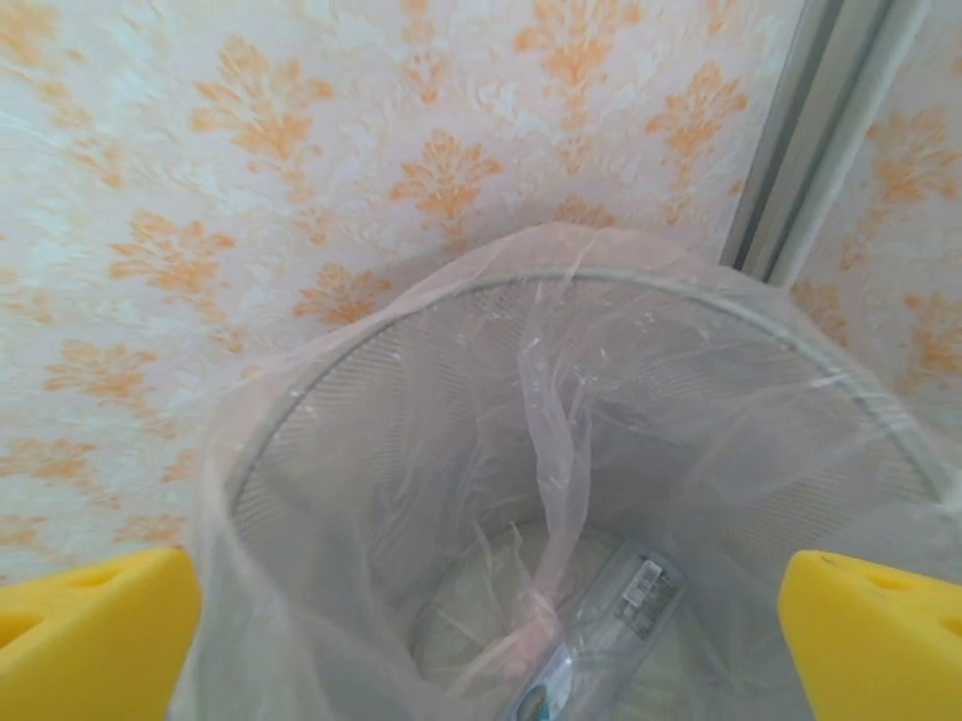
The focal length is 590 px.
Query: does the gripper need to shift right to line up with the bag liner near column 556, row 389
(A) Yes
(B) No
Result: A
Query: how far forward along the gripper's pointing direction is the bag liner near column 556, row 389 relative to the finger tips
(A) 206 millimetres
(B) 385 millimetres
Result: A
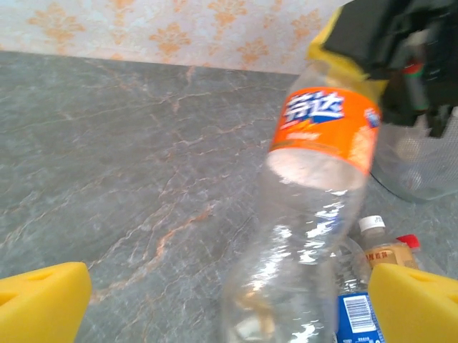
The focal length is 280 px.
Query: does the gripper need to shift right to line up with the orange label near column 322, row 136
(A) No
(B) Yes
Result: B
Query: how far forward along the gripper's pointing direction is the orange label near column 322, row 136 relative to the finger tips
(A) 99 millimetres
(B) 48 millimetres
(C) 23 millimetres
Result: A
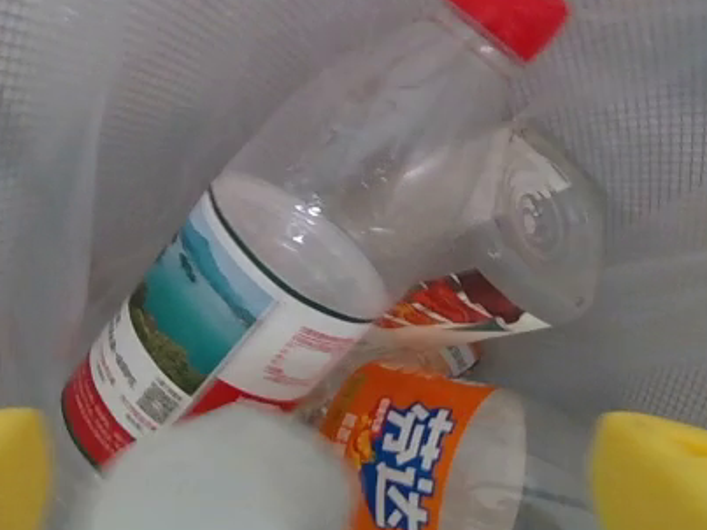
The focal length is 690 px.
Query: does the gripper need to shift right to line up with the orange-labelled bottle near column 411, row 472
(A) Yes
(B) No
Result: A
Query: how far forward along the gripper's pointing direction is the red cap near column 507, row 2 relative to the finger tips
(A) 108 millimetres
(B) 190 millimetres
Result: A
